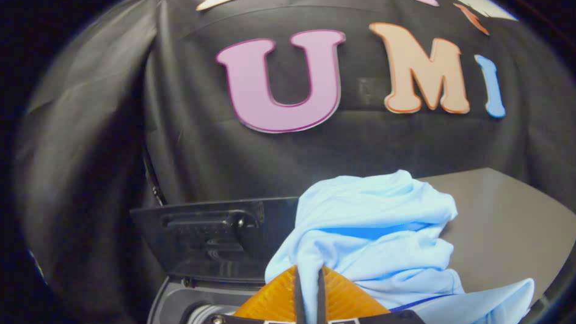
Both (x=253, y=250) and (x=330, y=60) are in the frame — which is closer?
(x=253, y=250)

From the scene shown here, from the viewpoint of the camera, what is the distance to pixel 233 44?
39.4 cm

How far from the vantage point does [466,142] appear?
0.43 metres

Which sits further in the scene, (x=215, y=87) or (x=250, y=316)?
(x=215, y=87)

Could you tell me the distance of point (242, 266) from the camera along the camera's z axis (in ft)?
0.98

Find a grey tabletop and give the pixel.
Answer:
(509, 228)

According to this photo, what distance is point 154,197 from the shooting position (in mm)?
467

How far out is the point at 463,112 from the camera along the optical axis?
0.40 metres

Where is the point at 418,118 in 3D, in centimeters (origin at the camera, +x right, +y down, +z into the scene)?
(32.0, -14.0, 41.8)

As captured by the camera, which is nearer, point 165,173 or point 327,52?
point 327,52

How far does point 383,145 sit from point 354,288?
1.404ft

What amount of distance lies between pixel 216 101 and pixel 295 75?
19.7cm

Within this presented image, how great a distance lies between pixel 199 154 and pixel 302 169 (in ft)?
0.89

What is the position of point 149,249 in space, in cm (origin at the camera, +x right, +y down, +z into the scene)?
(-29.8, 18.9, 30.4)

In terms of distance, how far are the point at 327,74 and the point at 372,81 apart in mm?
106

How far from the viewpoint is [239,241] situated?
28.1 centimetres

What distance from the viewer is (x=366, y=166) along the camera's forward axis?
1.524 feet

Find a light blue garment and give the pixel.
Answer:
(380, 234)

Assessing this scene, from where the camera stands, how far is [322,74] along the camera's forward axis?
39.9 centimetres
